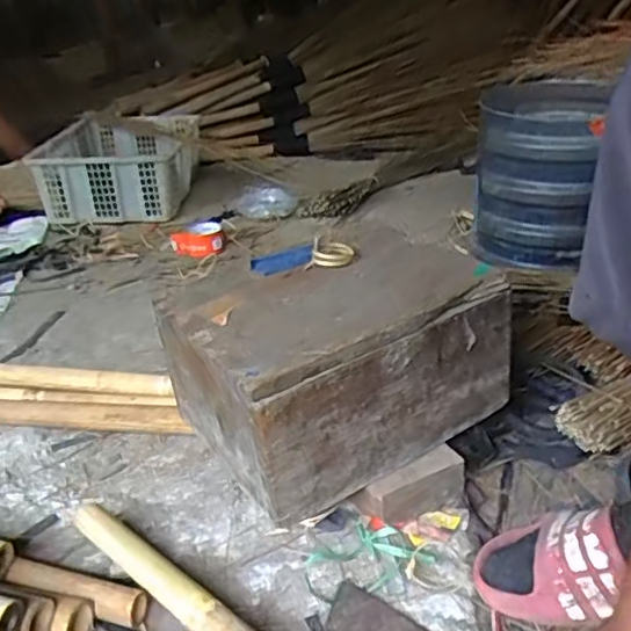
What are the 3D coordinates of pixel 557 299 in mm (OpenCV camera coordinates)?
(332, -22, 913)

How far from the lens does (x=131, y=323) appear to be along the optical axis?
41.74 inches

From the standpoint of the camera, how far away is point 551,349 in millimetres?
854

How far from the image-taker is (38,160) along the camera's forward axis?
4.340 ft

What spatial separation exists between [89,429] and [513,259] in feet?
2.189

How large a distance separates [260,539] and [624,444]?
405 mm

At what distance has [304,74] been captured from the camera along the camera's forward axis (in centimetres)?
211.9

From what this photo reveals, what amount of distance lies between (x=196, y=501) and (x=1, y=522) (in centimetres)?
19.7

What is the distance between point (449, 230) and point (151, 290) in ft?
1.937

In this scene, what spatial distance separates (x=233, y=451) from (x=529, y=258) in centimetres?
61.1

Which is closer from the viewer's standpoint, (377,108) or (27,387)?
(27,387)

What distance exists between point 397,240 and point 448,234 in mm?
577

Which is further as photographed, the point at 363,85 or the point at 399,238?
the point at 363,85

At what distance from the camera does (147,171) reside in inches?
54.24

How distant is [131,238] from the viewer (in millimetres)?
1383

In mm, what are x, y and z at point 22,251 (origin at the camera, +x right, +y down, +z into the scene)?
(-575, -126, 1306)

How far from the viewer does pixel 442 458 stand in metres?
0.669

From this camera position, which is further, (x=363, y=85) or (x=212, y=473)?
(x=363, y=85)

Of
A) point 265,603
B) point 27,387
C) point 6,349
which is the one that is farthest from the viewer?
point 6,349

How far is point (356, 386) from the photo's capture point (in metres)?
0.591

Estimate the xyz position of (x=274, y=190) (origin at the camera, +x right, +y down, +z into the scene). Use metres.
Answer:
(-0.093, -0.282, 1.501)

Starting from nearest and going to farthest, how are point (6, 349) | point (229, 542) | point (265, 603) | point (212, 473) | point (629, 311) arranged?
point (629, 311)
point (265, 603)
point (229, 542)
point (212, 473)
point (6, 349)

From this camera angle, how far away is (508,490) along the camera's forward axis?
714mm
